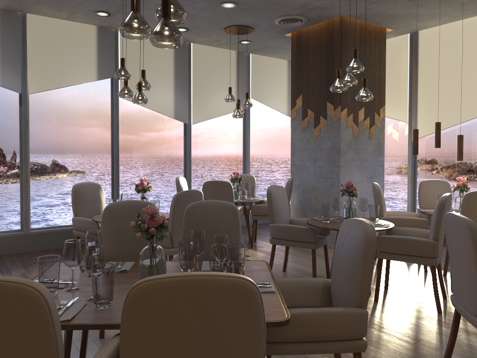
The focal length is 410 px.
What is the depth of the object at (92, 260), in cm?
190.7
